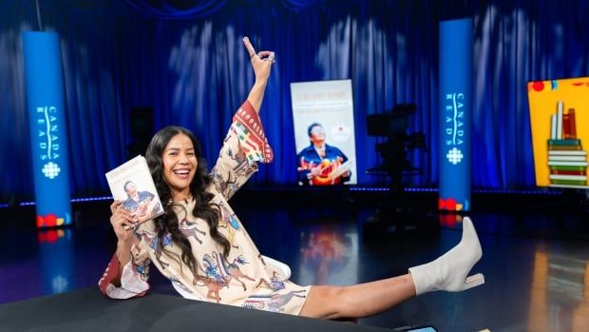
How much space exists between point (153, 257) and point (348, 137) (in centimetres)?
419

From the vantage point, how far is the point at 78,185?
702cm

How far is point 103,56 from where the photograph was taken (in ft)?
23.5

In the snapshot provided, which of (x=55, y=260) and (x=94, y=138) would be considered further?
(x=94, y=138)

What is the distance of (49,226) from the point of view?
5336 mm

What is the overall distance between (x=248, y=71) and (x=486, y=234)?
4.13 meters

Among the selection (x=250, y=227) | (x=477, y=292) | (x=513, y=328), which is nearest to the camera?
(x=513, y=328)

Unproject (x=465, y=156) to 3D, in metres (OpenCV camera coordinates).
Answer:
(1.73, -0.10, 5.34)

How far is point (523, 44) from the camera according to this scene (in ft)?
19.5

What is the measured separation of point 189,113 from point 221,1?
1.61 meters

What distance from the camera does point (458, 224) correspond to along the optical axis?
4.87 m

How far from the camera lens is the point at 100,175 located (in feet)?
23.5

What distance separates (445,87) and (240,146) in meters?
3.75

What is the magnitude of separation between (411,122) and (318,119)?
1378 mm

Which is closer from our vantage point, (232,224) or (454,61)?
(232,224)

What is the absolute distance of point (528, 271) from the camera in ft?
11.0

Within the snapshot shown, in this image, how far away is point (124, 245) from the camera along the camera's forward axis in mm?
1623

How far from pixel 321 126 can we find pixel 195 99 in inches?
94.2

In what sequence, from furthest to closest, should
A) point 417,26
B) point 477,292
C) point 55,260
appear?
point 417,26, point 55,260, point 477,292

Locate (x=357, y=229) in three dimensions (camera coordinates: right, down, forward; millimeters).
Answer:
(581, 585, 4848)

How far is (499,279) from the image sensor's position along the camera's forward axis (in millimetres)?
3223

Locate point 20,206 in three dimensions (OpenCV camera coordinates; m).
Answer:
(-3.40, 0.51, 6.54)

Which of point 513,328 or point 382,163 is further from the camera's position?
point 382,163
